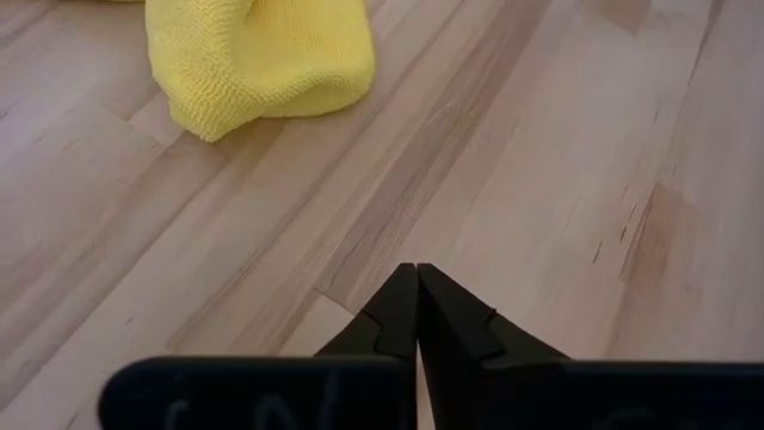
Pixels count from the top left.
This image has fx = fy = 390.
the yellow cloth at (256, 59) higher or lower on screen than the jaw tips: higher
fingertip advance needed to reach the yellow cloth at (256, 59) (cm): 8.4
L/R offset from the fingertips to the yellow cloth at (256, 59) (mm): left by 66
